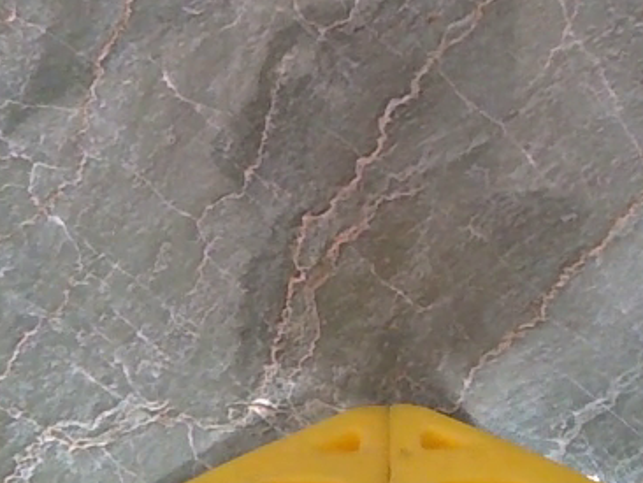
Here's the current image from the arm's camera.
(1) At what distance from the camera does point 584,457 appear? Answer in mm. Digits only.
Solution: 107
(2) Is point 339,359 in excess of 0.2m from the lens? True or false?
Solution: false
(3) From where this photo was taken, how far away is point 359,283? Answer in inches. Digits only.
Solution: 4.1
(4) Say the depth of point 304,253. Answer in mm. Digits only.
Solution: 104
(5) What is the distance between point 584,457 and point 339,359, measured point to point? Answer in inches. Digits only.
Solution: 1.6
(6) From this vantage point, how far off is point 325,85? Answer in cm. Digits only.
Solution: 9.7
